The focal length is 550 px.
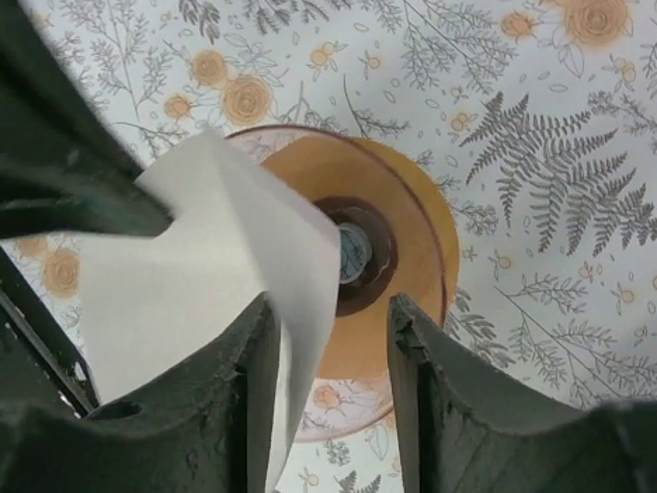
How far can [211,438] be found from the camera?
69 mm

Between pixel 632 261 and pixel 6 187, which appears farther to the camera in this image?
pixel 632 261

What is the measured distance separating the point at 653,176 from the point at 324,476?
0.324m

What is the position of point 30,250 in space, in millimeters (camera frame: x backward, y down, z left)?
(-453, 3, 244)

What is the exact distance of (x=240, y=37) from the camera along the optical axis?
1.408 feet

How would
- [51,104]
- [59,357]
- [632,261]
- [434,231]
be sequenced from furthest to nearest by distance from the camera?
[59,357], [632,261], [434,231], [51,104]

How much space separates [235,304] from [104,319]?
0.151 feet

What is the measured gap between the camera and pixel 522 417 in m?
0.069

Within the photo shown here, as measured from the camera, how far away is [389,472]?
1.334 feet

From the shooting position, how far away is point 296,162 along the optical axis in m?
0.269

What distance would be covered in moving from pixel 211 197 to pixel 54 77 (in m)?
0.051

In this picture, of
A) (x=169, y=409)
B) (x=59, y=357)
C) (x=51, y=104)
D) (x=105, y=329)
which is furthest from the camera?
(x=59, y=357)

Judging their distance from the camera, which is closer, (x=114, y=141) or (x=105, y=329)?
(x=114, y=141)

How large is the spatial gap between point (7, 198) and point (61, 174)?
0.021 meters

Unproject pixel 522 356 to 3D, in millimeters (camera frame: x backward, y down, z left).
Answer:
(-394, 79, -140)

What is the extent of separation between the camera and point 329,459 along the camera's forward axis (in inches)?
16.27

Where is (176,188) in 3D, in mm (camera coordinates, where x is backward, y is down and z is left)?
(-155, -16, 43)

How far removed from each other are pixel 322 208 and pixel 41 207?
0.155 metres

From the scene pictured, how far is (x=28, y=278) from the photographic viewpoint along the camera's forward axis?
45.3 cm

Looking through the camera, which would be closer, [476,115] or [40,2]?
[476,115]

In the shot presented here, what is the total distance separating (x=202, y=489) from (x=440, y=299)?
20.7cm

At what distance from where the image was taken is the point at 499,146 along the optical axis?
398 millimetres

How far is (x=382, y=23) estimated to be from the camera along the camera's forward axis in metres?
0.412
